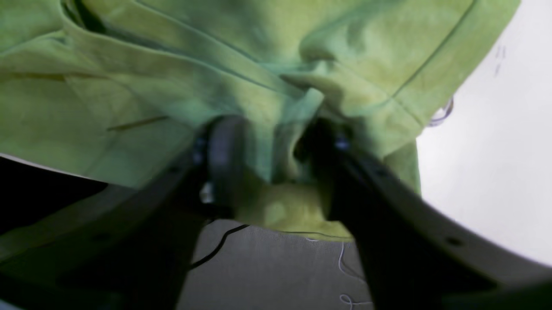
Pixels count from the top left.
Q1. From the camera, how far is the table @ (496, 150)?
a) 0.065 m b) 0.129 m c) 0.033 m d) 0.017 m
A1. b

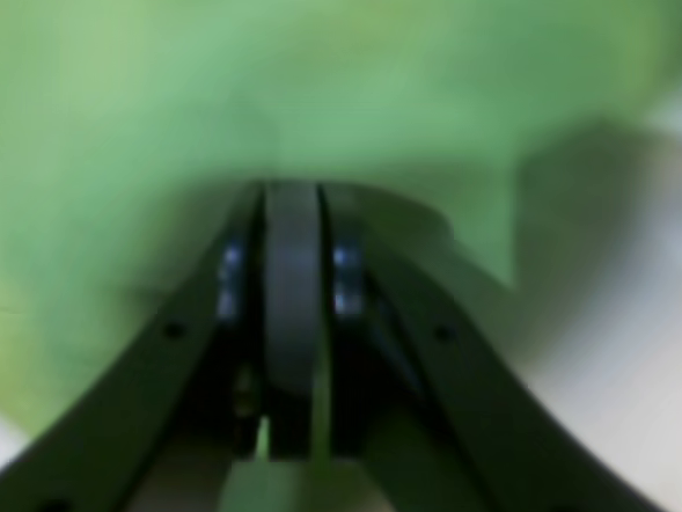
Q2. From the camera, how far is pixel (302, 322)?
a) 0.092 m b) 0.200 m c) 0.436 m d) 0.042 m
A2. a

